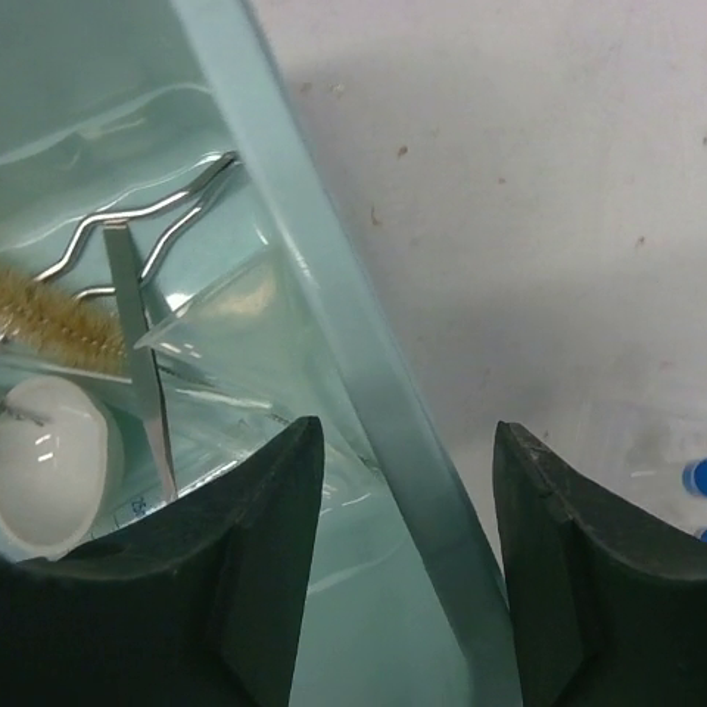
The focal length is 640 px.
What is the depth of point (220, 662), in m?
0.07
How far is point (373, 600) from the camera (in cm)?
26.0
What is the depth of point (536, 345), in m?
0.27
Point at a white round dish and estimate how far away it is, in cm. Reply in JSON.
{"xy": [56, 460], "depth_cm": 26.0}
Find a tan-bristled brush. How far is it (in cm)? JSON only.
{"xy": [16, 305], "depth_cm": 25.3}
